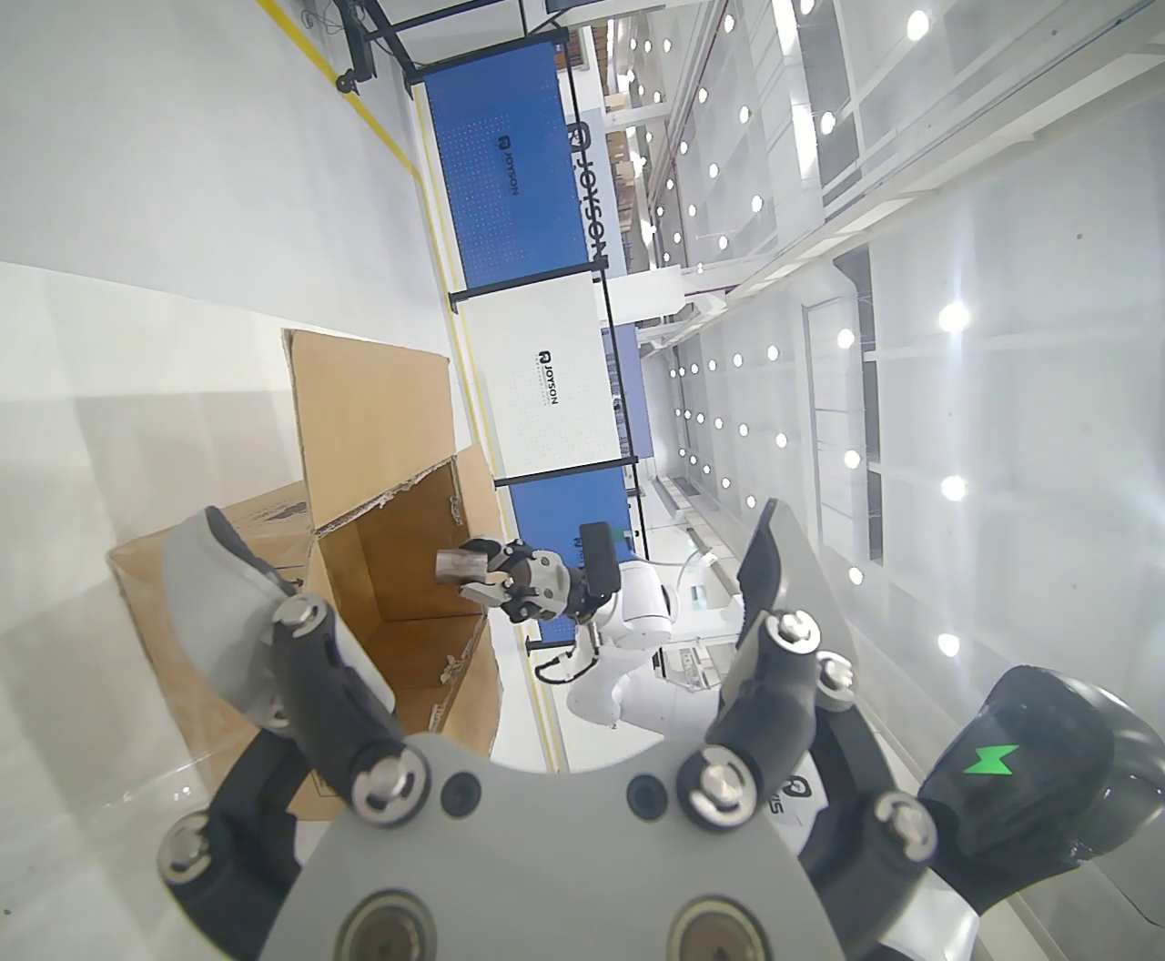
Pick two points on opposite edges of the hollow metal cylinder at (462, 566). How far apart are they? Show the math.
Actual span ≈ 5.3 cm
Opposite edges: (435, 566), (487, 566)
Span in pixels = 487 − 435 = 52 px
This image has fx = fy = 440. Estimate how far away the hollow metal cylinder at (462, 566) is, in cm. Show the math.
Depth = focal length × actual span / span in pixels = 440 × 5.3 / 52 = 44.8 cm
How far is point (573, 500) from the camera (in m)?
2.771
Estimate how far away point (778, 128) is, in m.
4.537
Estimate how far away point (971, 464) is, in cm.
346.4
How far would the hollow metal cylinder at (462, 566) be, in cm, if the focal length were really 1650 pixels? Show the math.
Depth = focal length × actual span / span in pixels = 1650 × 5.3 / 52 = 168.2 cm
